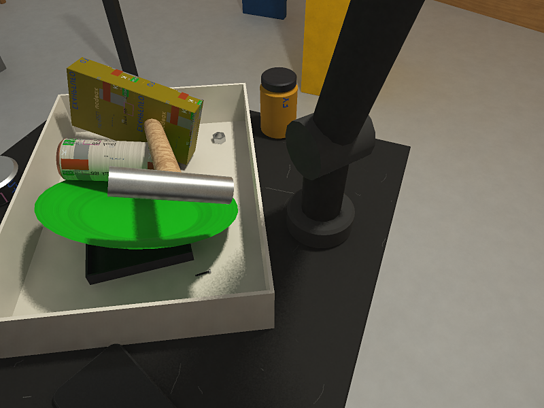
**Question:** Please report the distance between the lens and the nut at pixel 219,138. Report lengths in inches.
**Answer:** Around 27 inches.

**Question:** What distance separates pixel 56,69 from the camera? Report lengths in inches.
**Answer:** Close to 84 inches.

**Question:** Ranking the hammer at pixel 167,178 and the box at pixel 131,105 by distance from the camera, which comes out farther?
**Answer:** Probably the box.

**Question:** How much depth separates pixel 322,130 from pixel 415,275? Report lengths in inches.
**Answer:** Roughly 33 inches.

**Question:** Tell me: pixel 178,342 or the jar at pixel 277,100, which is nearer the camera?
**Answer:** Going with pixel 178,342.

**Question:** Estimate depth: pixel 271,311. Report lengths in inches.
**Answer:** About 17 inches from the camera.

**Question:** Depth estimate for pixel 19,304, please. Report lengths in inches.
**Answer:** 19 inches, roughly.

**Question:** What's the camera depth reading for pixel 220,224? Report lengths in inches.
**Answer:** It's about 19 inches away.

